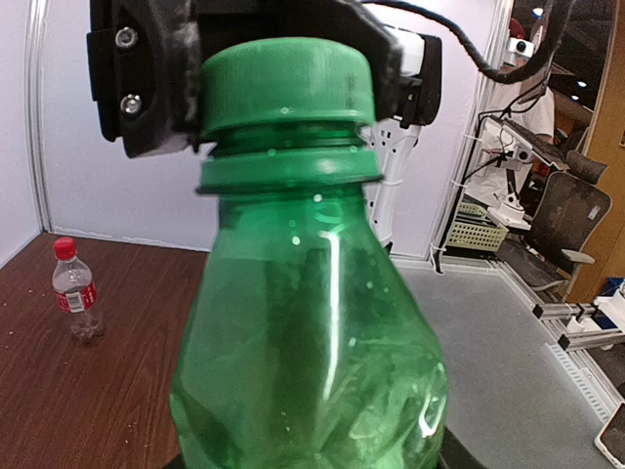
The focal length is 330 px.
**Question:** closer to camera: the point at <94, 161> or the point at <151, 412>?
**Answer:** the point at <151, 412>

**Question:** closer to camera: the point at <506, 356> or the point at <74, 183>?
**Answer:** the point at <506, 356>

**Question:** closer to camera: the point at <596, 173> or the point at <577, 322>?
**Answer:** the point at <577, 322>

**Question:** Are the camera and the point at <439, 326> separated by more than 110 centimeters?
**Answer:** no

